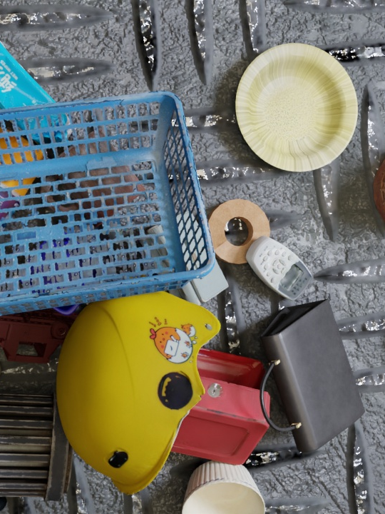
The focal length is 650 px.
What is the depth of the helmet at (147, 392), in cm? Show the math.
Opposite edges: (135, 295), (135, 493)
True size parallel to the image plane: about 23.4 cm
Size in the image = 493 - 295 = 198 px
Distance = focal length * true size / size in the image = 650 * 23.4 / 198 = 76.8 cm
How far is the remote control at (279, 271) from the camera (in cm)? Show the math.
Opposite edges: (252, 243), (304, 290)
True size parallel to the image plane: about 10.2 cm
Size in the image = sqrt((304 - 252)^2 + (290 - 243)^2) = 70 px
Distance = focal length * true size / size in the image = 650 * 10.2 / 70 = 94.7 cm
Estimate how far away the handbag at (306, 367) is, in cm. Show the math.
Opposite edges: (288, 306), (332, 438)
True size parallel to the image plane: about 18.9 cm
Size in the image = sqrt((332 - 288)^2 + (438 - 306)^2) = 139 px
Distance = focal length * true size / size in the image = 650 * 18.9 / 139 = 88.4 cm
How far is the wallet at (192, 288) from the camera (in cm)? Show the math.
Opposite edges: (156, 224), (201, 304)
True size parallel to the image plane: about 12.7 cm
Size in the image = sqrt((201 - 156)^2 + (304 - 224)^2) = 92 px
Distance = focal length * true size / size in the image = 650 * 12.7 / 92 = 89.7 cm
